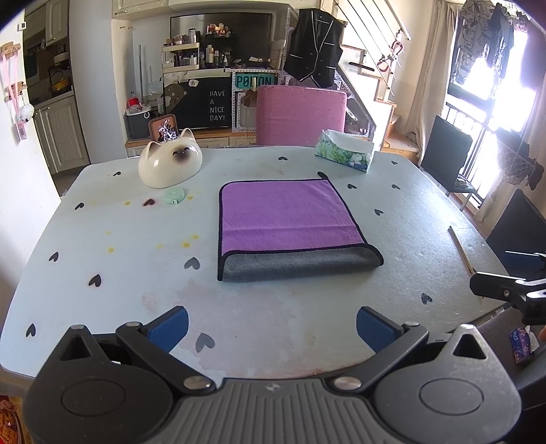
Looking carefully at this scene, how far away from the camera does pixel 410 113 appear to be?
2490mm

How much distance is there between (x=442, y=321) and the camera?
372mm

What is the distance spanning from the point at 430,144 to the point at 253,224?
1.774 meters

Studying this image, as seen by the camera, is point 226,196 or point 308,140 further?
point 308,140

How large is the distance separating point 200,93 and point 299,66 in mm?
847

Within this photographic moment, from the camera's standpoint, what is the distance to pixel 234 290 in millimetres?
396

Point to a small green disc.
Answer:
[174, 195]

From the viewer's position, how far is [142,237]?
1.502ft

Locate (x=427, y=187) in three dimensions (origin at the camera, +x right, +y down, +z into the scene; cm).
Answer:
(50.9, -20.1, 70.6)

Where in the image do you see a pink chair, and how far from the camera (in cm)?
(300, 113), 178.5 cm

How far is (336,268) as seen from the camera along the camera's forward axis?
1.403 ft

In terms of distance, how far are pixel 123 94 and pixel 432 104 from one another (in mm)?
3203

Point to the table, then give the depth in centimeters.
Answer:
(119, 273), 39.2 centimeters

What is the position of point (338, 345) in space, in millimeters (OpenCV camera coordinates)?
(94, 140, 340)

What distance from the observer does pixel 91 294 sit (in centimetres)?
35.4

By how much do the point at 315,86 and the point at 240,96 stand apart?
638 millimetres

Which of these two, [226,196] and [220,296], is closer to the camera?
[220,296]

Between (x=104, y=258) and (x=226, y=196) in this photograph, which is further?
(x=226, y=196)

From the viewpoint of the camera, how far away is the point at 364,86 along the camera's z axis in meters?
1.878

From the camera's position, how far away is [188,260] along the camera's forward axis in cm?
43.0
